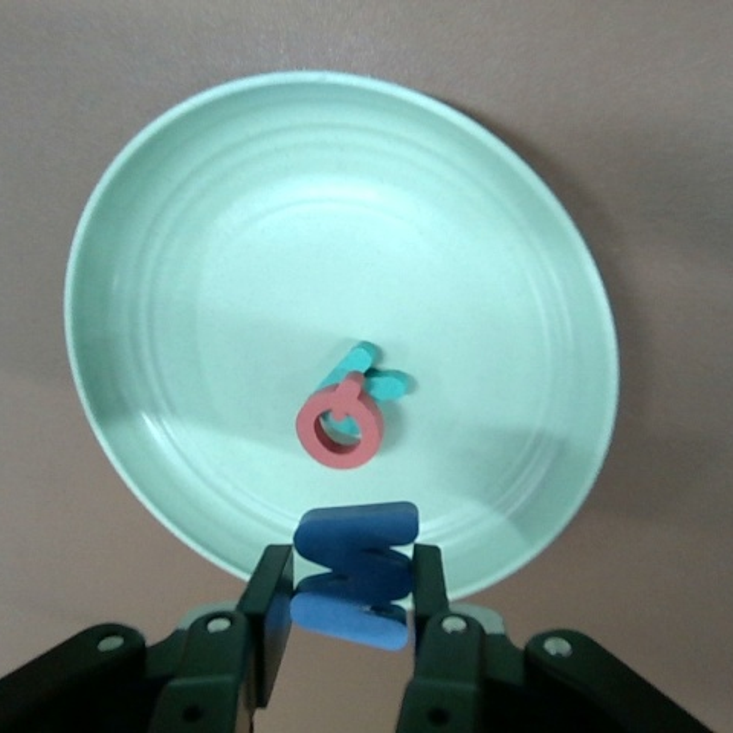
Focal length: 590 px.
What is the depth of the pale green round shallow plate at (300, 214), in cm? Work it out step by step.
Real size: about 19.2 cm
Edges: (66, 304), (616, 355)
Size in pixels = sqrt((616 - 66)^2 + (355 - 304)^2) = 552 px
Distance from the camera = focal length * real size / size in pixels = 590 * 19.2 / 552 = 20.5 cm
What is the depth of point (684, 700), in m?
0.259
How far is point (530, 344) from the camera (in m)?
0.204
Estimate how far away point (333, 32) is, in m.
0.188
